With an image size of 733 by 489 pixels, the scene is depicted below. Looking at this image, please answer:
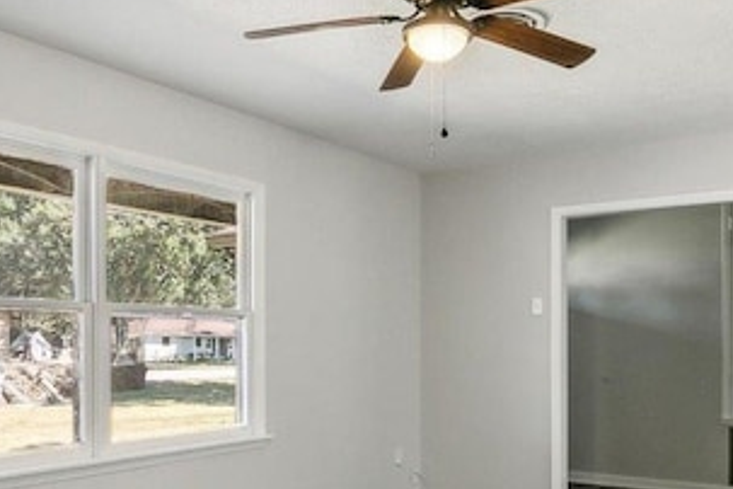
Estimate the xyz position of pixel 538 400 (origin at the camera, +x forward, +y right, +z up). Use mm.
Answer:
(5520, 1208, -1106)

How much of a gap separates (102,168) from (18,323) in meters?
0.85

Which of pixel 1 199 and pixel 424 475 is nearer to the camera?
pixel 1 199

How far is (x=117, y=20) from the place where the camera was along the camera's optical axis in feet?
10.9

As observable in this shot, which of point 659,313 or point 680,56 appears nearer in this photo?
point 680,56

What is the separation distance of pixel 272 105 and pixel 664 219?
385cm

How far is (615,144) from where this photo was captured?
533cm

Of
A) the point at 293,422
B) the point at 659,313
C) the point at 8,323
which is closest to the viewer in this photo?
the point at 8,323

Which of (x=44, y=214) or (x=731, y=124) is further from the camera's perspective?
(x=731, y=124)

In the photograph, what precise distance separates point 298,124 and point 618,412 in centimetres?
384

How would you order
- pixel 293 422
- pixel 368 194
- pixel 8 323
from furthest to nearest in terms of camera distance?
pixel 368 194 → pixel 293 422 → pixel 8 323

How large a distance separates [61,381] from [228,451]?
1.09 m

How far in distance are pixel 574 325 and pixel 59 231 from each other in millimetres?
4859

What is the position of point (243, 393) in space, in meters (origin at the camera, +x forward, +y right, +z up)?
(4.53, -0.72, -0.87)

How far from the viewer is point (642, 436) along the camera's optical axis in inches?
261

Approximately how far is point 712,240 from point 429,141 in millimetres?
2853

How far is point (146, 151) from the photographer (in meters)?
4.03

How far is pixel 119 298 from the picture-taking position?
3.85 m

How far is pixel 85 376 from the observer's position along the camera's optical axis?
3625 millimetres

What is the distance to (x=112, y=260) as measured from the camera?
3837mm

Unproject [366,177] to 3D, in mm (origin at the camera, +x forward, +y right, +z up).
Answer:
(5631, -4, 444)

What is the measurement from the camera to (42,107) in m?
3.56

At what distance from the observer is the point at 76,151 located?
3.70 metres
